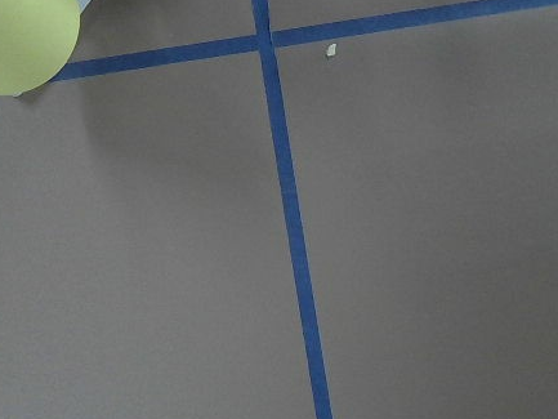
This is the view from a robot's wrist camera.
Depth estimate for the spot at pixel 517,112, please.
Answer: It's about 37.4 cm away.
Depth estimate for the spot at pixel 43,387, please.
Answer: It's about 36.6 cm away.
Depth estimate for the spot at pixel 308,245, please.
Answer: It's about 37.0 cm away.
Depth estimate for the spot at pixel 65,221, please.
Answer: It's about 36.7 cm away.
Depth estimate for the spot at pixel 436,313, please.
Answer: It's about 37.2 cm away.
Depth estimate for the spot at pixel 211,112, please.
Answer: It's about 37.0 cm away.
